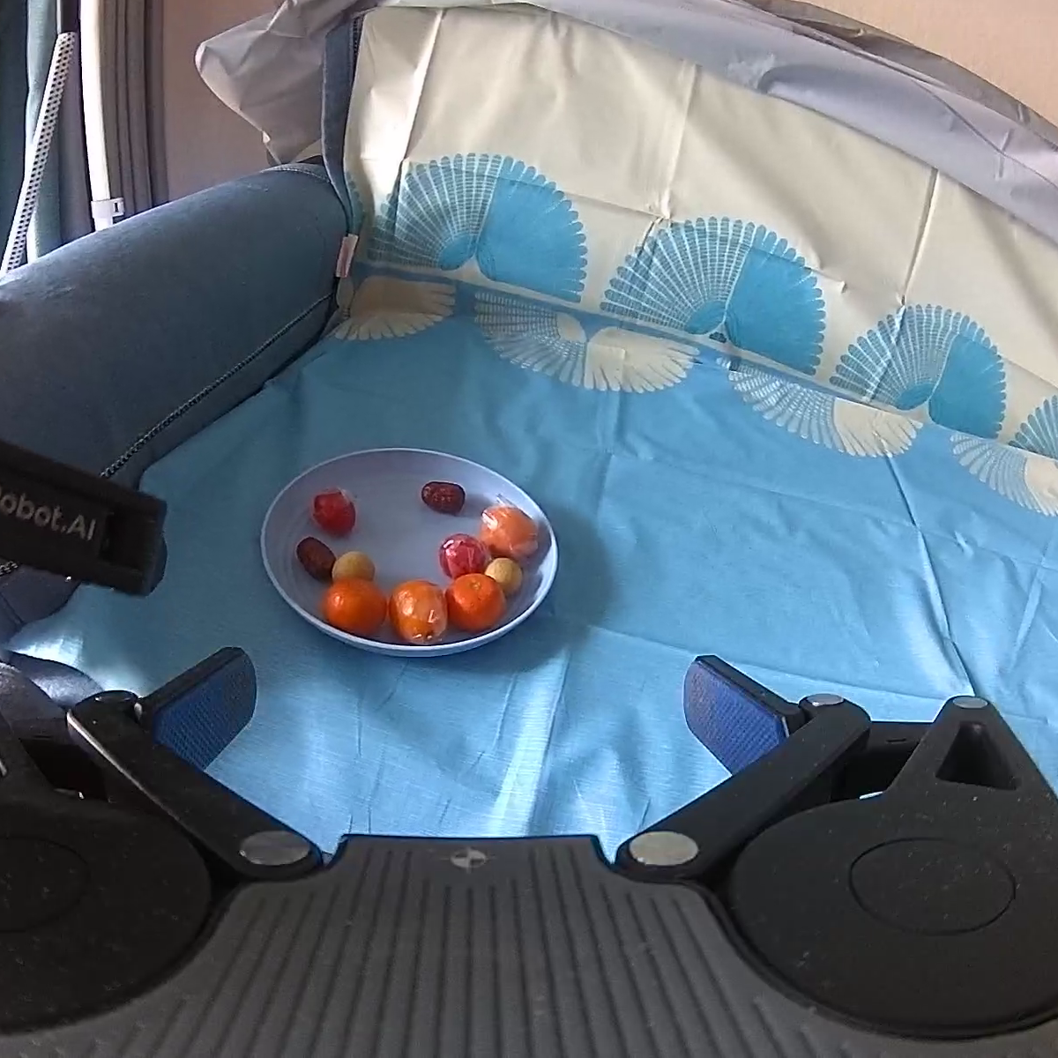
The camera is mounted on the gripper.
The pale blue plate is approximately 19.6 centimeters in width.
For the orange fruit at column 352, row 606, the width is 3.8 centimeters.
Straight-line distance, the smaller yellowish fruit at column 503, row 570 to the orange fruit at column 352, row 606: 10.3 centimeters.
